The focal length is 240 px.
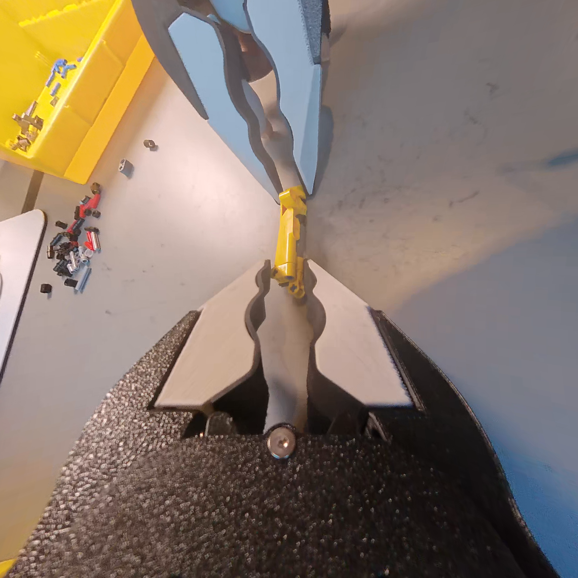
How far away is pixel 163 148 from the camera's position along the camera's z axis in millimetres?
244

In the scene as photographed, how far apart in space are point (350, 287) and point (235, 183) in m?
0.128

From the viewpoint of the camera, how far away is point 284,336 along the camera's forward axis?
150 millimetres

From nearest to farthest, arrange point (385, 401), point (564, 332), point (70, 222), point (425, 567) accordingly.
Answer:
point (425, 567)
point (385, 401)
point (564, 332)
point (70, 222)

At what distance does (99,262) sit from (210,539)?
268mm

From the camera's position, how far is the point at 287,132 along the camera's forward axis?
0.620ft

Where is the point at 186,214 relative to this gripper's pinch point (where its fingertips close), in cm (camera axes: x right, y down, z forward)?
(-8.8, -5.0, 5.6)

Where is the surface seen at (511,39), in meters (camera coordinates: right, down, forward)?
(0.131, -0.146, 0.142)

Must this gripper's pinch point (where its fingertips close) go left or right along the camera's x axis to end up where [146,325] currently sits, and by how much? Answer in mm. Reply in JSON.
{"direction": "left", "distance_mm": 113}

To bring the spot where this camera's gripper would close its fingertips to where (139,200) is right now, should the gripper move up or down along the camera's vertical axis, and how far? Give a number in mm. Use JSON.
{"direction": "up", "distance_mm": 71}

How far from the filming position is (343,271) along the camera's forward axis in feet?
0.480

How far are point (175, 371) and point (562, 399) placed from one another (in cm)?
15.0

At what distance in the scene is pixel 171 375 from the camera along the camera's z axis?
0.231 ft

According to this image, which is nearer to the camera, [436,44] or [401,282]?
[401,282]

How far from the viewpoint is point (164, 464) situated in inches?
1.91

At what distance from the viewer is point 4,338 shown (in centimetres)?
25.5

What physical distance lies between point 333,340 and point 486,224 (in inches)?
4.26

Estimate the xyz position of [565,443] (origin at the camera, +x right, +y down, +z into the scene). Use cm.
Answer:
(10.9, 6.1, 9.6)

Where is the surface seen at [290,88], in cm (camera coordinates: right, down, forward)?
(0.1, -10.4, 12.6)

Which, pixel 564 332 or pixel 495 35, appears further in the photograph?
pixel 495 35

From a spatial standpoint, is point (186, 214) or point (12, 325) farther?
point (12, 325)

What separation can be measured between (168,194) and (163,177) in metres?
0.024

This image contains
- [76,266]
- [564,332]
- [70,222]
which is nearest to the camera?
[564,332]

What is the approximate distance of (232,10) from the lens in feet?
0.427

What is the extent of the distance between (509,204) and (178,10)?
0.190 meters

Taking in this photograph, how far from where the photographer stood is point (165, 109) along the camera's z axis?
0.850 feet

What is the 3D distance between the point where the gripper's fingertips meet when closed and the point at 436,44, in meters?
0.176
